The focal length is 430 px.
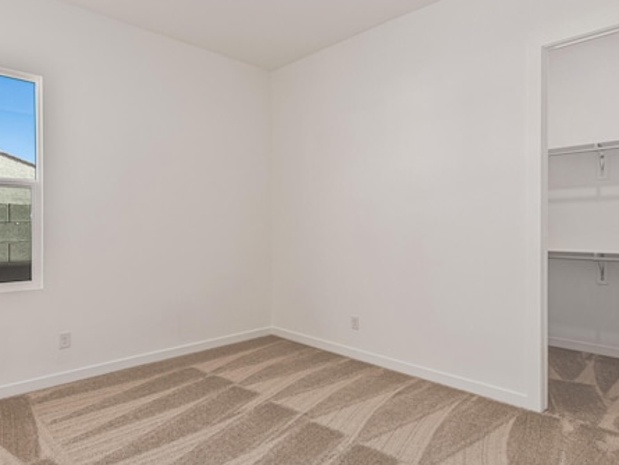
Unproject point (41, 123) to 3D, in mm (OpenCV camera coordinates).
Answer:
(-1956, -796, 2914)

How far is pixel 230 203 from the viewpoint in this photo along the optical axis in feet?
14.0

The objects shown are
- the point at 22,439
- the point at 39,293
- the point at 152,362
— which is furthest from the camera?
the point at 152,362

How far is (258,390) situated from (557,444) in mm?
1813

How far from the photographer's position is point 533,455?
2.36 metres

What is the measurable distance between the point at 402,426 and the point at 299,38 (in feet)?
10.6

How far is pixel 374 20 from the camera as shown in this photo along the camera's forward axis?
12.0ft

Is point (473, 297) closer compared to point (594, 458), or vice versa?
point (594, 458)

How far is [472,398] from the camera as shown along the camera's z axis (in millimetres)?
3114

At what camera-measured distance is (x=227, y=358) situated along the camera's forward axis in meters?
3.79

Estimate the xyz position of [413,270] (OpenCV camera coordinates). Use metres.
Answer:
(0.82, 0.31, 3.55)

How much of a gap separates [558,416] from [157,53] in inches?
159

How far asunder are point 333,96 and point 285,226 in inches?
54.5

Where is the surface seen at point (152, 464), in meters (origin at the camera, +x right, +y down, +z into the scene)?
(-0.79, 1.16, 2.07)

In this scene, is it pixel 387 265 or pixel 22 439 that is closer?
pixel 22 439

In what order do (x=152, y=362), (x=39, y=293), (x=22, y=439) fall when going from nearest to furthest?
(x=22, y=439) < (x=39, y=293) < (x=152, y=362)

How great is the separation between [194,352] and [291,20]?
3.05m

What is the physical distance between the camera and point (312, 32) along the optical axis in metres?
3.80

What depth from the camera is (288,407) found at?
9.29 ft

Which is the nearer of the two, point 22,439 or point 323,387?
point 22,439

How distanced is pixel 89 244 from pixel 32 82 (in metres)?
1.25

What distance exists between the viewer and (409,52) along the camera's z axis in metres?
3.56

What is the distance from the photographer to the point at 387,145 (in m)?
3.70
